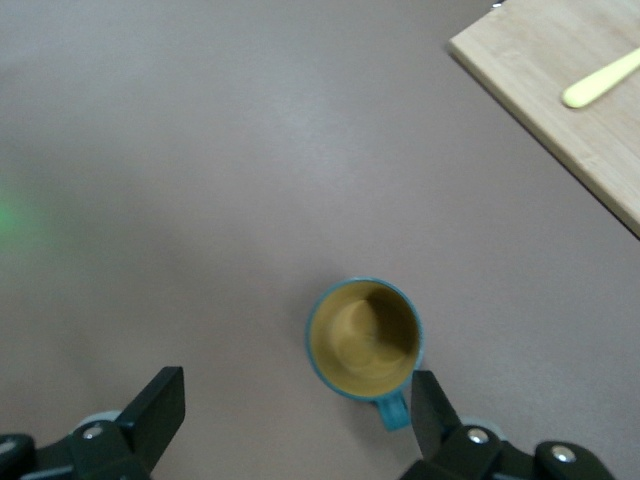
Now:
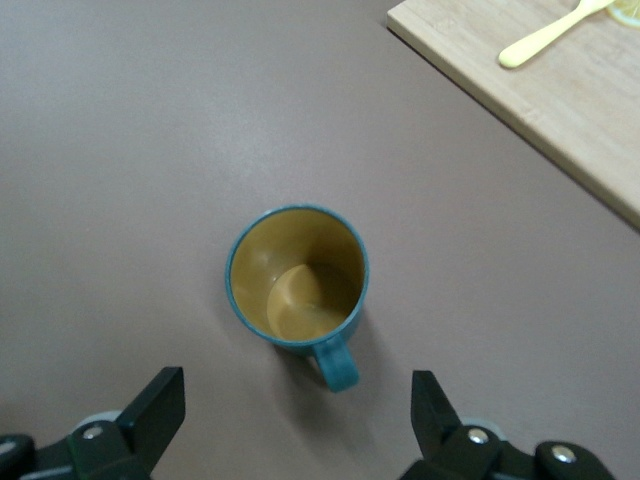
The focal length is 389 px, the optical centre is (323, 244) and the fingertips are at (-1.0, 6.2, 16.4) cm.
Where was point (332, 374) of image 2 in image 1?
[390, 422]
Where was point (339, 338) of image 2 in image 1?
[397, 395]
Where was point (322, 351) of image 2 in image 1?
[383, 405]
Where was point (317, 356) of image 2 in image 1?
[379, 408]
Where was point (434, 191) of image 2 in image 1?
[487, 233]
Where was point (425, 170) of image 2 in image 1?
[479, 211]
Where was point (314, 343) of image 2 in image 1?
[377, 400]
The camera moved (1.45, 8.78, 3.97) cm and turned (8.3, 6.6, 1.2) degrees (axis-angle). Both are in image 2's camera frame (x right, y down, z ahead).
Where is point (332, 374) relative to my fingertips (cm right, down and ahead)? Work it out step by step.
Match in image 1: (390, 422)
Lens distortion: small
Corrected for the turn = (390, 422) rotated by (-8.3, -6.6, -1.2) degrees = (353, 491)
Parallax in y = 491 − 374 = 117 px
Pixels from centre = 491 − 244 = 247 px
Depth = (focal length × move down − pixels from centre × move ahead) ÷ parallax = (389 × 8.78 − 247 × 3.97) ÷ 117 = (3415.42 − 980.59) ÷ 117 = 2434.83 ÷ 117 = 20.8 cm
Right of the camera = (x − centre x) × depth ÷ focal length = (332 − 323) × 20.8 ÷ 389 = 0.5 cm
Down from the camera = (y − centre y) × depth ÷ focal length = (374 − 244) × 20.8 ÷ 389 = 7.0 cm
From the fingertips = (right, down, depth) − fingertips = (0.5, 7.0, 20.8) − (-1.0, 6.2, 16.4) = (1.5, 0.8, 4.4) cm
If I closed now, would that point be between the fingertips? no
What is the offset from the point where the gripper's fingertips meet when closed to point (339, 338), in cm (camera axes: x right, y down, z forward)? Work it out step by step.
Match in image 1: (397, 395)
Lens distortion: small
Corrected for the turn = (397, 395) rotated by (-8.3, -6.6, -1.2) degrees = (359, 460)
Parallax in y = 460 − 338 = 122 px
Pixels from centre = 460 − 244 = 216 px
Depth = (focal length × move down − pixels from centre × move ahead) ÷ parallax = (389 × 8.78 − 216 × 3.97) ÷ 122 = (3415.42 − 857.52) ÷ 122 = 2557.9 ÷ 122 = 21.0 cm
Right of the camera = (x − centre x) × depth ÷ focal length = (339 − 323) × 21.0 ÷ 389 = 0.9 cm
Down from the camera = (y − centre y) × depth ÷ focal length = (338 − 244) × 21.0 ÷ 389 = 5.1 cm
From the fingertips = (right, down, depth) − fingertips = (0.9, 5.1, 21.0) − (-1.0, 6.2, 16.4) = (1.9, -1.1, 4.6) cm
If I closed now, would that point be between the fingertips? no
